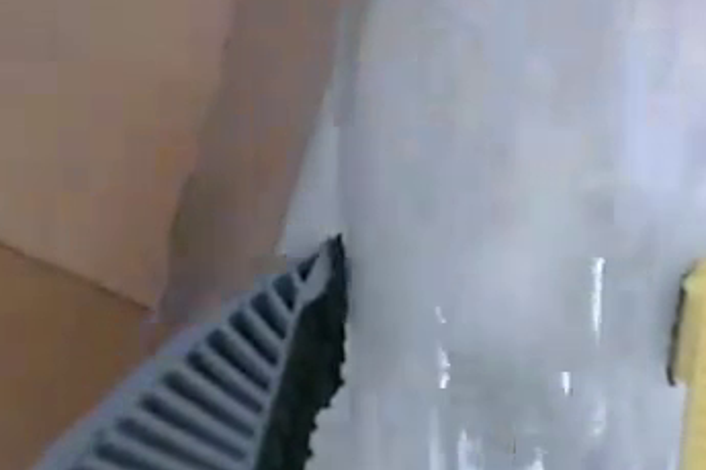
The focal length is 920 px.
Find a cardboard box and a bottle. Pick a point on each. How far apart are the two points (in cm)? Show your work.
Cardboard box: at (119, 5), depth: about 16.4 cm
Bottle: at (483, 111), depth: about 14.6 cm
Difference across the image: about 6.6 cm
Depth difference = 16.4 - 14.6 = 1.8 cm
Straight-line distance = sqrt(difference across the image^2 + depth difference^2) = sqrt(6.6^2 + 1.8^2) = 6.8 cm
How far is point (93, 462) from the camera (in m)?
0.087
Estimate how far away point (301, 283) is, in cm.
11.9
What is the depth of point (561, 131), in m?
0.143
